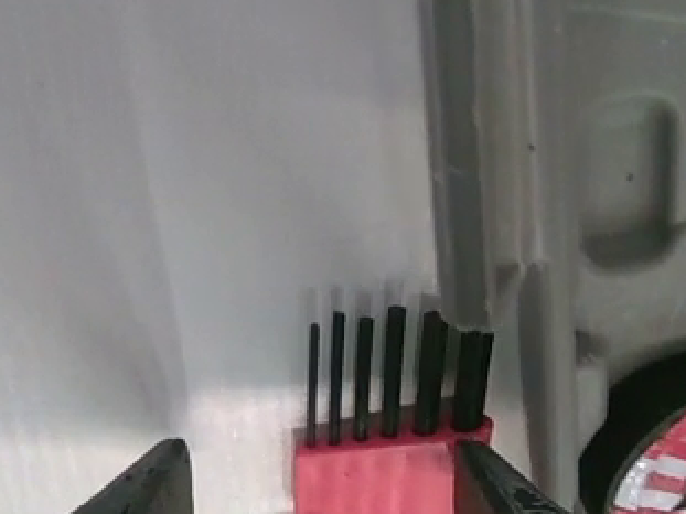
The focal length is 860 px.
Prompt: does the spot at pixel 594,259 sit further than 7.4 centimeters away from the lens
A: Yes
B: No
Response: A

Prompt: Report the depth value at the spot at pixel 168,45.
A: 2.6 centimeters
B: 26.7 centimeters
C: 12.3 centimeters
D: 5.7 centimeters
Response: C

Prompt: Tell me if the spot at pixel 345,201 is nearer to the camera than 26 centimeters.
A: No
B: Yes
Response: B

Prompt: Taking depth into account, what's the distance between the spot at pixel 594,259 and the spot at pixel 34,95?
A: 8.7 centimeters
B: 45.0 centimeters
C: 15.0 centimeters
D: 26.0 centimeters
Response: A

Prompt: Can you tell me whether the spot at pixel 362,512 or the spot at pixel 34,95 is closer to the camera?
A: the spot at pixel 362,512
B: the spot at pixel 34,95
Response: B

Prompt: Checking: how far is the spot at pixel 179,245 from the spot at pixel 362,512?
A: 2.9 centimeters
B: 5.9 centimeters
Response: B

